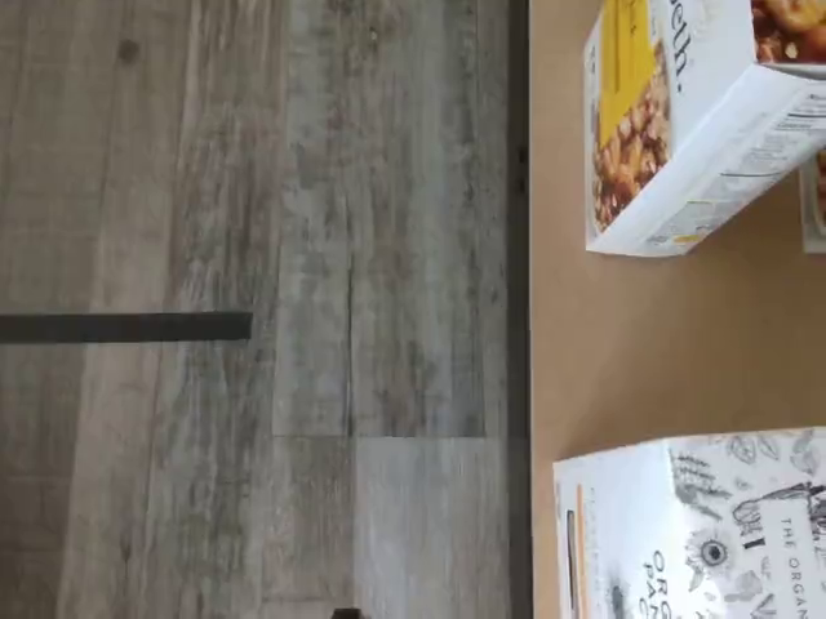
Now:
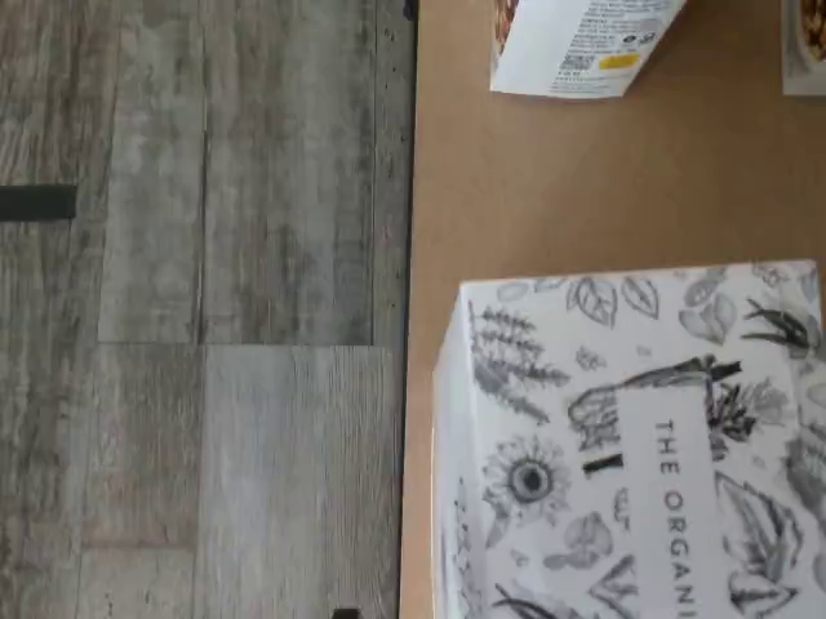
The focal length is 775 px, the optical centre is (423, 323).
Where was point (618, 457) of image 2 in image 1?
[762, 539]
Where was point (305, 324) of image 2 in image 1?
[431, 420]
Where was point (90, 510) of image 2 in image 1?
[269, 571]
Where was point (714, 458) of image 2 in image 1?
[814, 539]
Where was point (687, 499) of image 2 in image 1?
[800, 562]
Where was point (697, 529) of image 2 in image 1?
[807, 578]
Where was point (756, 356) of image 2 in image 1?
out of view
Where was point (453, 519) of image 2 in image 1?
[643, 576]
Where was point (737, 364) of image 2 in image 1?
[823, 486]
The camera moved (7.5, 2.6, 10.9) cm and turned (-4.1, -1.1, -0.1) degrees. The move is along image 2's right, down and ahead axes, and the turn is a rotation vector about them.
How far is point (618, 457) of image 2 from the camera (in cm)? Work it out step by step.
In image 1: (762, 539)
Lens distortion: small
Without the rotation = (762, 539) rotated by (4.1, 1.1, 0.1) degrees = (774, 482)
Disparity in x = 774 - 618 = 156 px
Pixels from centre = 774 - 423 = 351 px
Depth = (focal length × move right - pixels from centre × move ahead) / disparity = (775 × 7.5 - 351 × 10.9) / 156 = (5812.5 - 3825.9) / 156 = 1986.6 / 156 = 12.7 cm
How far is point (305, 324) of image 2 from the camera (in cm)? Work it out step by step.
In image 1: (431, 420)
Lens distortion: small
Without the rotation = (431, 420) rotated by (4.1, 1.1, 0.1) degrees = (446, 364)
Disparity in x = 446 - 305 = 141 px
Pixels from centre = 446 - 423 = 23 px
Depth = (focal length × move right - pixels from centre × move ahead) / disparity = (775 × 7.5 - 23 × 10.9) / 141 = (5812.5 - 250.7) / 141 = 5561.8 / 141 = 39.4 cm
